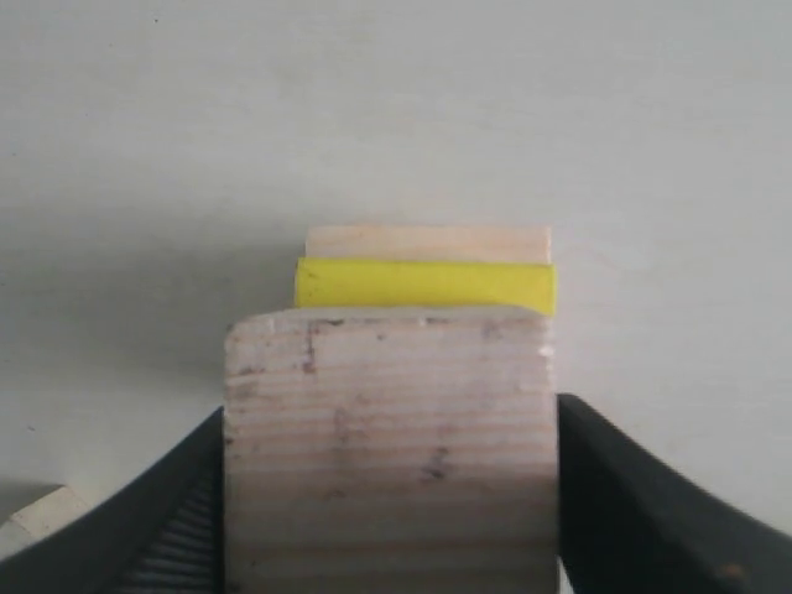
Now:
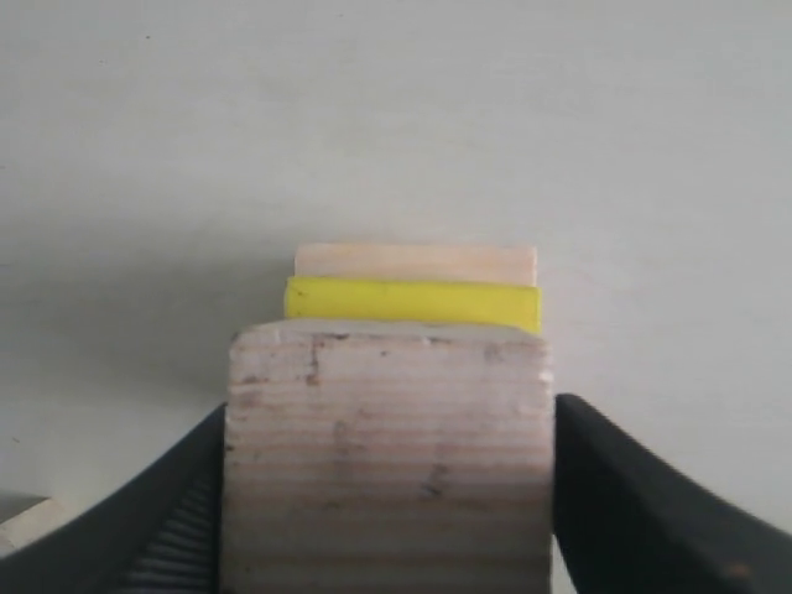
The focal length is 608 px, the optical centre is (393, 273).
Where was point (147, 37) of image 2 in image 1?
[153, 21]
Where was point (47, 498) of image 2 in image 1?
[62, 485]
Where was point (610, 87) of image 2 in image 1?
[625, 63]
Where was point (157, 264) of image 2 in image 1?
[167, 250]
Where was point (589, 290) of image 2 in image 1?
[604, 271]
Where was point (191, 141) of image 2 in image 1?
[198, 126]
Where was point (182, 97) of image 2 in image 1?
[189, 81]
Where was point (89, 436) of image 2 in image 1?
[102, 423]
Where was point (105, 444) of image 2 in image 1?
[119, 432]
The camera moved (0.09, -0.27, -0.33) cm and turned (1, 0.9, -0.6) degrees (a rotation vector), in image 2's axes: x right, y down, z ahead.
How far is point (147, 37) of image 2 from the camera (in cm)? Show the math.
Match in image 1: (153, 21)
Lens distortion: small
Corrected for the turn = (153, 21) rotated by (-1, -0.9, 0.6) degrees = (146, 29)
Shift in y = 29 - 37 = -8 px, too small to triangulate
Depth by eye ~ 29.7 cm
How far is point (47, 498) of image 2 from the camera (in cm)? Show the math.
Match in image 1: (62, 485)
Lens distortion: small
Corrected for the turn = (62, 485) rotated by (-1, -0.9, 0.6) degrees = (45, 495)
Shift in y = 495 - 498 = -3 px, too small to triangulate
Depth by eye ~ 29.7 cm
